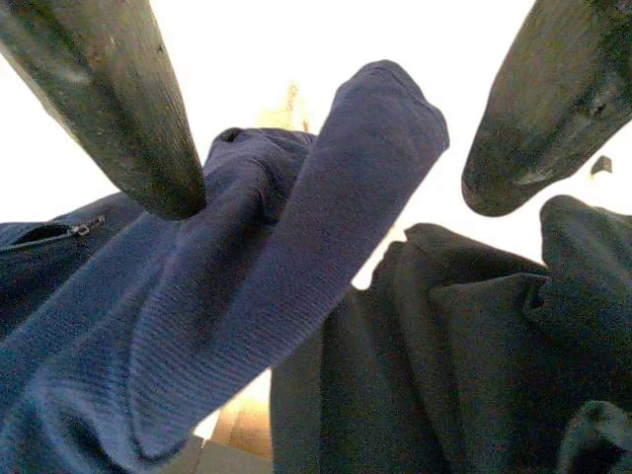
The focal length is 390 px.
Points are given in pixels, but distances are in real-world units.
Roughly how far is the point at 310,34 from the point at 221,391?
2.192ft

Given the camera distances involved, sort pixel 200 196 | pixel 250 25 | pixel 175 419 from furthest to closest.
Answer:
pixel 250 25, pixel 200 196, pixel 175 419

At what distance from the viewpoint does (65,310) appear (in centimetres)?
9.6

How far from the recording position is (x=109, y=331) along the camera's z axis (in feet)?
0.246

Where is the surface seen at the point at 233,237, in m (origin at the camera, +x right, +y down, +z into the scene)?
(-0.020, -0.001, 0.091)

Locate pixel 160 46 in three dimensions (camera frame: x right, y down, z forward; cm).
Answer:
(-2.7, -3.3, 6.6)

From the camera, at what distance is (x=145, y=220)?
0.117 m

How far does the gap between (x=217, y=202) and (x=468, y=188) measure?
0.063 meters

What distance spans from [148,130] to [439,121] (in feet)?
0.344

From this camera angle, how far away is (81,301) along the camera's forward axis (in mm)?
98

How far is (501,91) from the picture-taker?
0.079 meters

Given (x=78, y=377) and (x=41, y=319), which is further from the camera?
(x=41, y=319)

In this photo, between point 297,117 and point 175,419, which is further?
point 297,117

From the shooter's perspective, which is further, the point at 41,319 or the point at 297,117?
the point at 297,117

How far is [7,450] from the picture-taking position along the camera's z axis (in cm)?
7.8

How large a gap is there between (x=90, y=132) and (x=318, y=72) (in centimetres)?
65.0

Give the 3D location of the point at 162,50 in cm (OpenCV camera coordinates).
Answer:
(-2.7, -3.3, 6.7)

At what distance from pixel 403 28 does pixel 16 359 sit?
2.226ft

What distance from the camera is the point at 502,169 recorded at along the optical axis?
0.277 ft

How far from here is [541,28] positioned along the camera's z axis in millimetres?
65

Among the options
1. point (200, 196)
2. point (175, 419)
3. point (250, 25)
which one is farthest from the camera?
point (250, 25)

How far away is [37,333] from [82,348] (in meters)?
0.029

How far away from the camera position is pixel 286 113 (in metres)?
0.684
